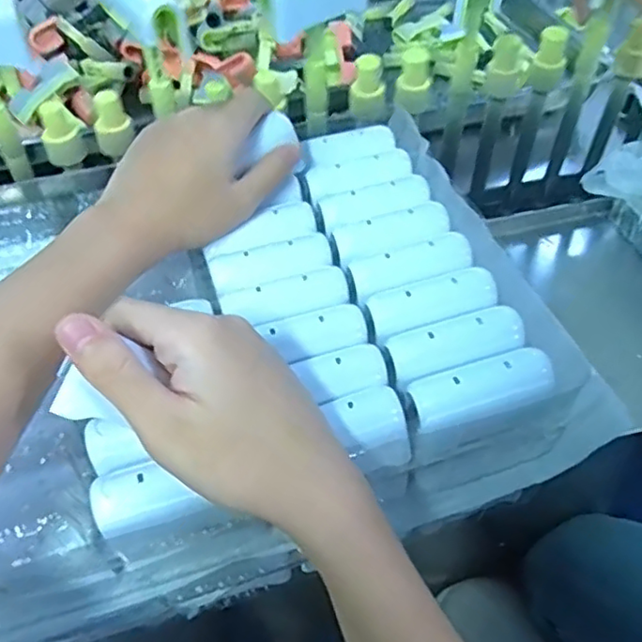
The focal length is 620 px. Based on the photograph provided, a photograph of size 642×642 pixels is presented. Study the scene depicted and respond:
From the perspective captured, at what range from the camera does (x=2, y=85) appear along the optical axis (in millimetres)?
645

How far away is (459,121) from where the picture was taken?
20.28 inches

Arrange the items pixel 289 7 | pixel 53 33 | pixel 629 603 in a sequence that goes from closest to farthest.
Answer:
pixel 289 7, pixel 629 603, pixel 53 33

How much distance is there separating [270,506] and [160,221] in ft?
0.586

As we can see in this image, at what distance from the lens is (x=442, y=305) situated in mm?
349

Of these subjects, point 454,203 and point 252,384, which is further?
point 454,203

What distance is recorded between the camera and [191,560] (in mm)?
330

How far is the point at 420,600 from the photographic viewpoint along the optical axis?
249mm

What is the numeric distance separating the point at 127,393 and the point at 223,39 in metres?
0.573

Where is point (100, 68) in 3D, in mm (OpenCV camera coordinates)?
(-236, -271, 667)

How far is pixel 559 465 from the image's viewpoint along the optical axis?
360mm

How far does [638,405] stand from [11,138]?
57.0 cm

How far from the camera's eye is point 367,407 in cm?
31.4

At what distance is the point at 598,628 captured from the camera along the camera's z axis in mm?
520

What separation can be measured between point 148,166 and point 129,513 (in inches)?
7.45

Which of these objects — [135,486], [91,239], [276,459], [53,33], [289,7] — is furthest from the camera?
[53,33]

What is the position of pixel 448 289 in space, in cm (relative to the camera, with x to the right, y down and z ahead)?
(7.3, -1.8, 35.6)

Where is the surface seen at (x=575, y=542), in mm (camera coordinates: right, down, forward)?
(224, 195, 548)

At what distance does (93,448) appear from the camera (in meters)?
0.302

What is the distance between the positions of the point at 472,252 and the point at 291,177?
136 mm

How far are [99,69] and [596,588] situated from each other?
0.699 metres

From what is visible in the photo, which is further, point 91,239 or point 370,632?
point 91,239
